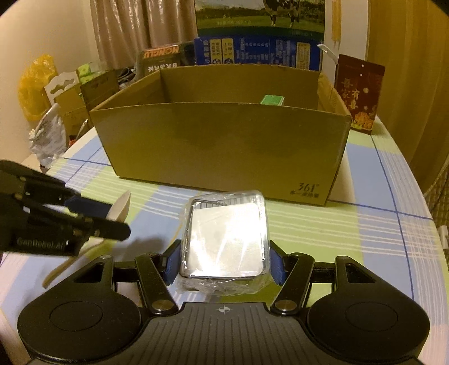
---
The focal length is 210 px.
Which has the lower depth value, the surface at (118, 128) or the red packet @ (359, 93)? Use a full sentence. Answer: In the comparison between the surface at (118, 128) and the red packet @ (359, 93), the closer to the camera is the surface at (118, 128).
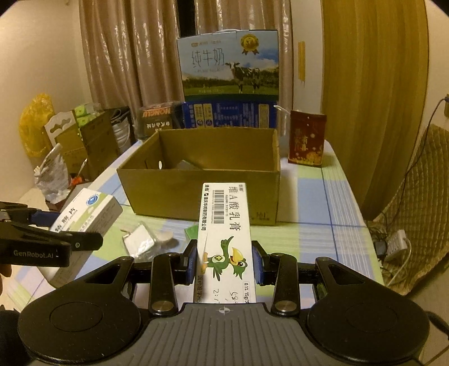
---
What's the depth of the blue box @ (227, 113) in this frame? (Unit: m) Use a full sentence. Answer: Along the camera's viewing axis, the blue box @ (227, 113) is 0.57 m out.
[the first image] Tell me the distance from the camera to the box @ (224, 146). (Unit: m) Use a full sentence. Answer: The camera sees the box @ (224, 146) at a depth of 0.23 m.
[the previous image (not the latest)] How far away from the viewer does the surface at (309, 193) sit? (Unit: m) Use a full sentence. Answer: The z-distance from the camera to the surface at (309, 193) is 0.24 m.
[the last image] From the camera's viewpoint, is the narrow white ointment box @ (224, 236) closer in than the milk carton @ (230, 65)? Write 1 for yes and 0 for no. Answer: 1
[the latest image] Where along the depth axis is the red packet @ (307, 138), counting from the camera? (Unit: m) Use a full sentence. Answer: Relative to the camera, the red packet @ (307, 138) sits at a depth of 0.52 m.
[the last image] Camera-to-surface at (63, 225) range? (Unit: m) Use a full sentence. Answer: The surface at (63, 225) has a depth from the camera of 0.18 m.
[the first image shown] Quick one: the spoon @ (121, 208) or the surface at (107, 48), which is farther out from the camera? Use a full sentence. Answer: Comparing how far the surface at (107, 48) and the spoon @ (121, 208) are from the camera, the farther is the surface at (107, 48).
